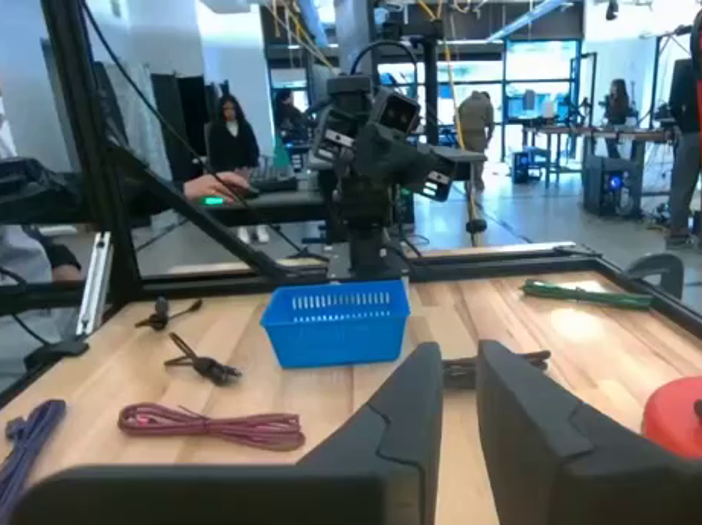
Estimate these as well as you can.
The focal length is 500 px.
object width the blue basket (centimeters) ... 13.8
